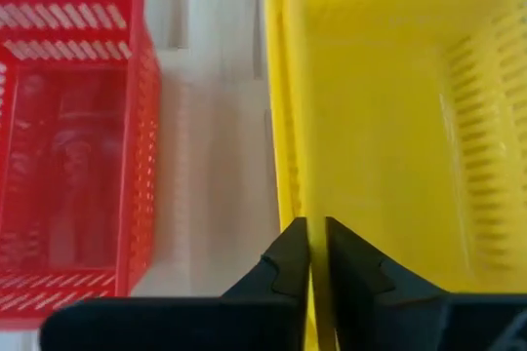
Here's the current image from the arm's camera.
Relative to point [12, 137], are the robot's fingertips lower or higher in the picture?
lower
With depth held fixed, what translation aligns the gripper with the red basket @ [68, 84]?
left by 0.146 meters / up by 0.044 meters
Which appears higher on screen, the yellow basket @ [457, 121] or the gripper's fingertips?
the yellow basket @ [457, 121]
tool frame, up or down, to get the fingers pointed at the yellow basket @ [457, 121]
up
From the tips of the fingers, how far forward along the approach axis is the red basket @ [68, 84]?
0.103 meters
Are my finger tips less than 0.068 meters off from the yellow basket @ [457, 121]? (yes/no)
no
